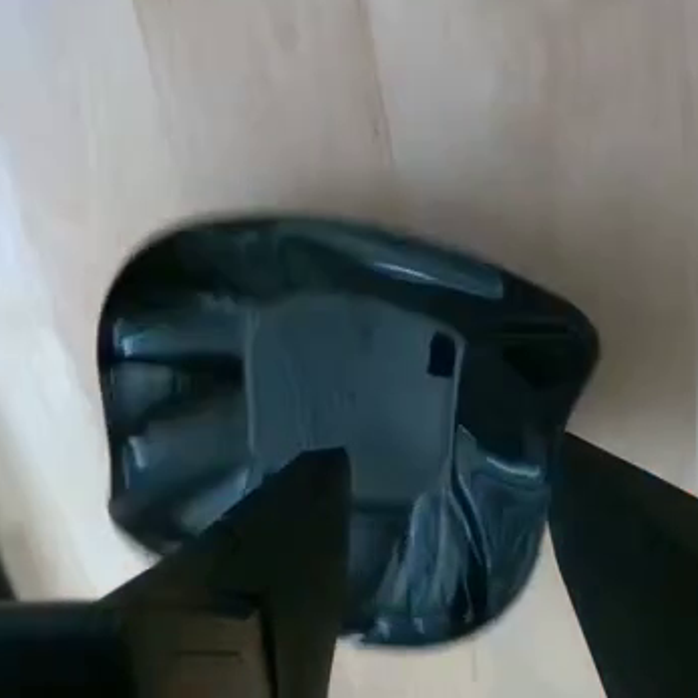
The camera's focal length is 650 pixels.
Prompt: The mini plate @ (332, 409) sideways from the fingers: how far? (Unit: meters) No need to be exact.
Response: 0.02 metres left or so.

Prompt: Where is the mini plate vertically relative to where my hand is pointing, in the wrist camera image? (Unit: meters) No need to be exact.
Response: Just 0.01 metres up.

